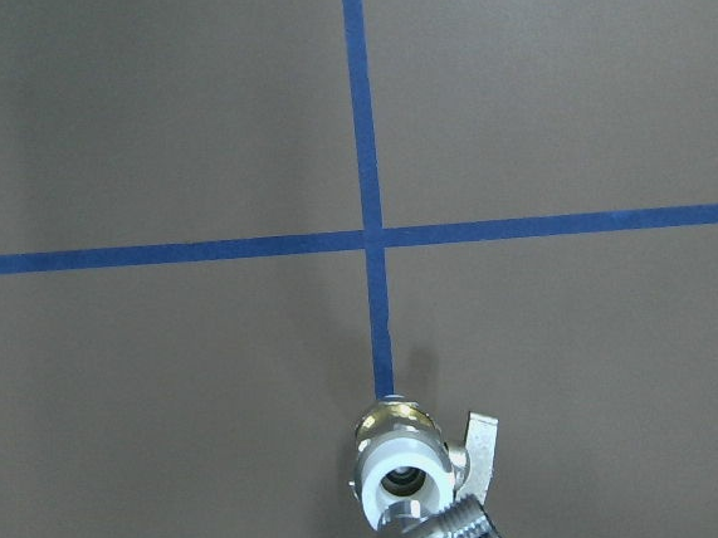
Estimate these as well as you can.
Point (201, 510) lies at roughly 307 millimeters from the camera.
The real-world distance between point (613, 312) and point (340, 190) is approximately 154 millimeters.
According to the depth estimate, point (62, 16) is 305 millimeters from the camera.
